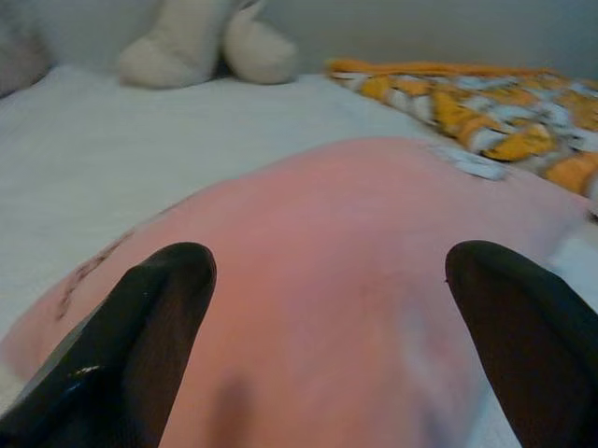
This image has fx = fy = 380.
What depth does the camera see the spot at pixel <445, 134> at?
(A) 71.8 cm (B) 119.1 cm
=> A
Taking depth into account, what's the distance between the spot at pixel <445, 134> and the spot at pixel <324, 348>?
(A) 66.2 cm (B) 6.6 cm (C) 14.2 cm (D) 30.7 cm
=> A
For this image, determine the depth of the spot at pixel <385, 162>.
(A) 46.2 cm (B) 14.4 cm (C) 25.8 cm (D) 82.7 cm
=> C
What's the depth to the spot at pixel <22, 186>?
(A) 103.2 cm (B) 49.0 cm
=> B
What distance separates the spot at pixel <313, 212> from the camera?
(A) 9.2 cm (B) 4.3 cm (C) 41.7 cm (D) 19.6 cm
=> D
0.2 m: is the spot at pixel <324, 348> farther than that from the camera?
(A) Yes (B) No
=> B
